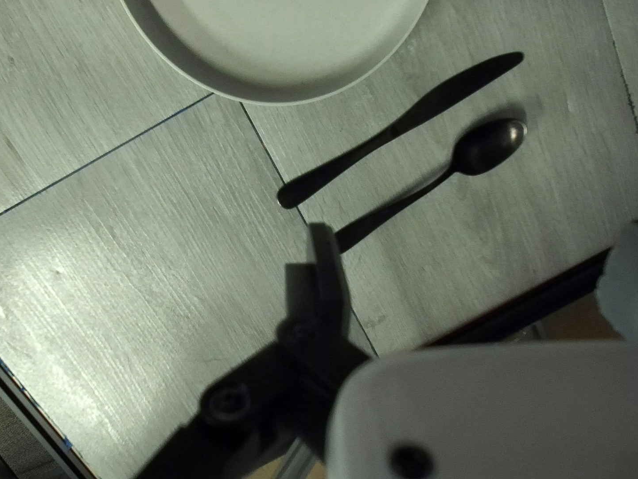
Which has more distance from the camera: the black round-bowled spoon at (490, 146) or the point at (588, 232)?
The point at (588, 232)

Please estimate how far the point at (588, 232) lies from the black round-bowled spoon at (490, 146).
14.9 cm

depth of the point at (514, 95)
43.1 cm

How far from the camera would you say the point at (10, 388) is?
42.6 cm

